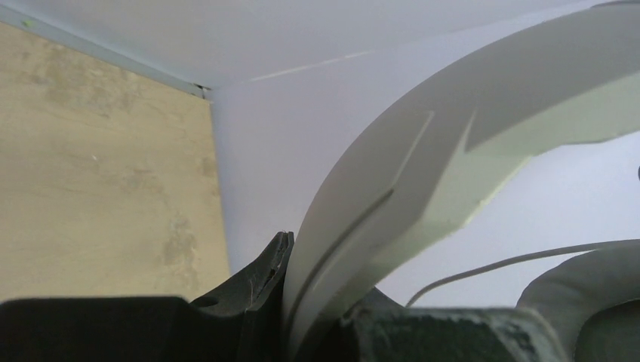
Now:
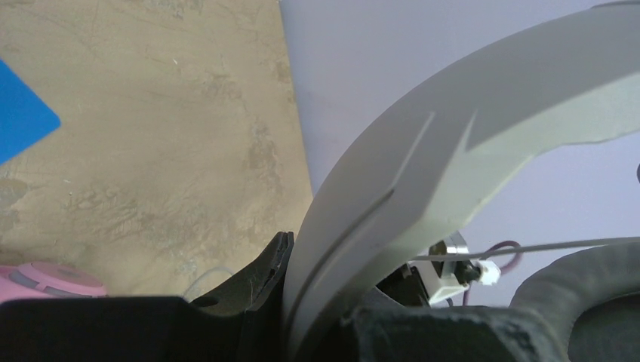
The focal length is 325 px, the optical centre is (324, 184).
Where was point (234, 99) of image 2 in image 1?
[154, 193]
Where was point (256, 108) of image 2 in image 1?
[177, 202]
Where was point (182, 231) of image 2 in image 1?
hidden
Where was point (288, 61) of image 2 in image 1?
[215, 157]
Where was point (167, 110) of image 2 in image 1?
[76, 206]
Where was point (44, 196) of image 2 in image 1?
out of view
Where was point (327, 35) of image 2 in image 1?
[253, 137]
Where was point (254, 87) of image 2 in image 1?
[177, 182]
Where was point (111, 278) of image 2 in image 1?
out of view
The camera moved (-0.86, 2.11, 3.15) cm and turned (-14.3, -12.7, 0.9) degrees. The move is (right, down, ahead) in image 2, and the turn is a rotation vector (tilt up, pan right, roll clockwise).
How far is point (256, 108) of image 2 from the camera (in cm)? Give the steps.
Match in image 1: (177, 202)
Lens distortion: small
Corrected for the turn = (177, 202) rotated by (14.3, 12.7, -0.9) degrees = (255, 123)
Shift in y = 123 − 108 = 15 px
Pixels from centre = 123 − 184 = -61 px
Depth = (focal length × move down − pixels from centre × move ahead) / shift = (325 × 2.11 − (-61) × 3.15) / 15 = (685.75 − (-192.15)) / 15 = 877.9 / 15 = 58.5 cm
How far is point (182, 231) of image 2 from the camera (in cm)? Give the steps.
Match in image 1: hidden, so can't triangulate
Depth by eye ≈ 43.5 cm
